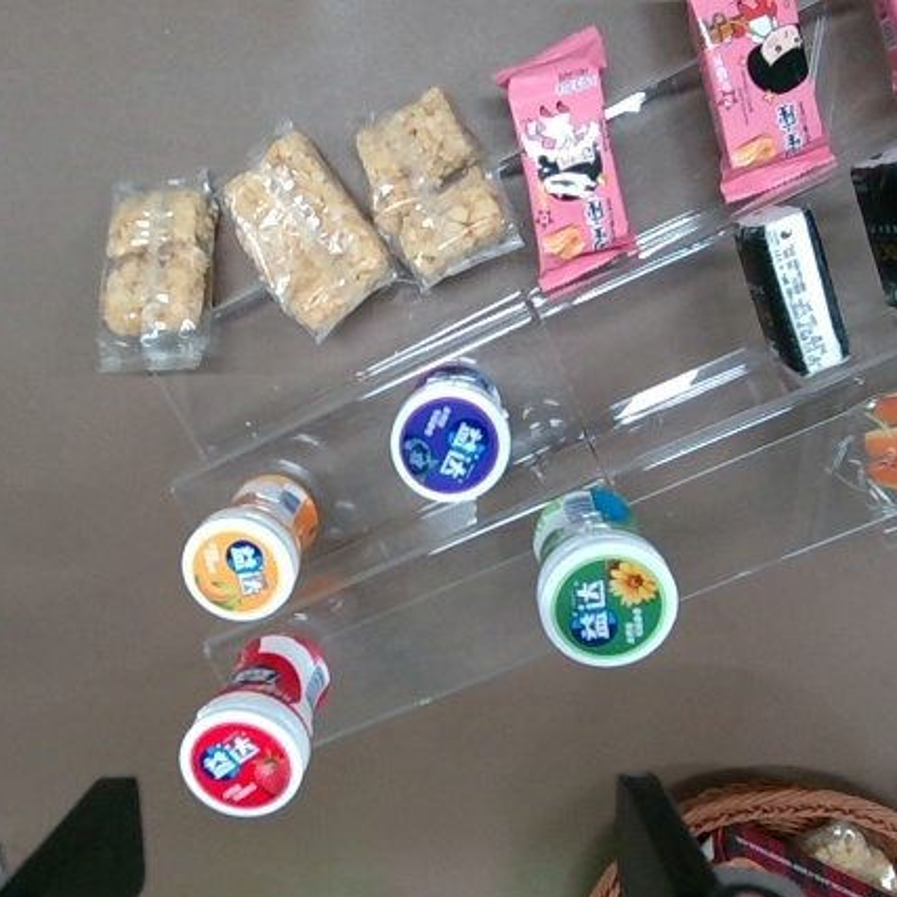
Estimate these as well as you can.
- the purple-lidded bottle L/R of the fingertips: right
- fingertip-to-green gum lateral offset (cm; count left as positive): -7.6
- axial distance tip to the purple-lidded bottle (cm): 22.3
- depth to the green gum (cm): 32.1
